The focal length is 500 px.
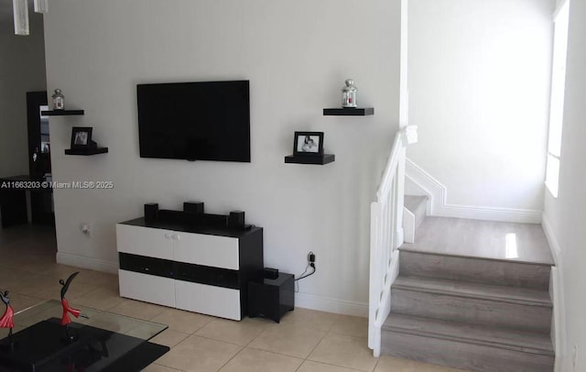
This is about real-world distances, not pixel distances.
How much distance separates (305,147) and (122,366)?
1.92 metres

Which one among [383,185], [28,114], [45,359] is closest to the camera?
[45,359]

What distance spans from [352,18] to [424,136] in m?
1.87

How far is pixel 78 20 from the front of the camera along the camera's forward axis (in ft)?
15.3

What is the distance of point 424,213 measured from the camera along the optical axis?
4.83 m

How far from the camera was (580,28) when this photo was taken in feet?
9.26

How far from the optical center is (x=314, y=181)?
3828mm

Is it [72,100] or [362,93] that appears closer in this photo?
[362,93]

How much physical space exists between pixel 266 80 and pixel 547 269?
2409 mm

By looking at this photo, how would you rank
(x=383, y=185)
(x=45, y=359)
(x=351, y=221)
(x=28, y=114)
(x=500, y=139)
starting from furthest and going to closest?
(x=28, y=114) > (x=500, y=139) > (x=351, y=221) > (x=383, y=185) > (x=45, y=359)

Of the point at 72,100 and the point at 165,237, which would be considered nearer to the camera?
the point at 165,237

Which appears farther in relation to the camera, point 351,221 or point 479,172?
point 479,172

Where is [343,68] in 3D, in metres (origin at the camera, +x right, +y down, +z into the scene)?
(0.37, -0.86, 3.62)

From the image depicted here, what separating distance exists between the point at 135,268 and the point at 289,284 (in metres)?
1.33

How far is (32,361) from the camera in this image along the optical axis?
248 centimetres

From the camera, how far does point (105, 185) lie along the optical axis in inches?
187

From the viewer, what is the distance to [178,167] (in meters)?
4.36

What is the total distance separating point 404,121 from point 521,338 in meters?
1.63

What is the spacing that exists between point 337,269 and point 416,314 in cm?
71

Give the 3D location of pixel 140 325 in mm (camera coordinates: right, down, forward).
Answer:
(-914, 837, 2984)

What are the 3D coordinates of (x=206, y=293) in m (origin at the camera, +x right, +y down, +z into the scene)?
(-0.67, 0.83, 3.84)

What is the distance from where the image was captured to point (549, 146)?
4434mm

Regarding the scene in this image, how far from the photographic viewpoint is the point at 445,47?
4789mm
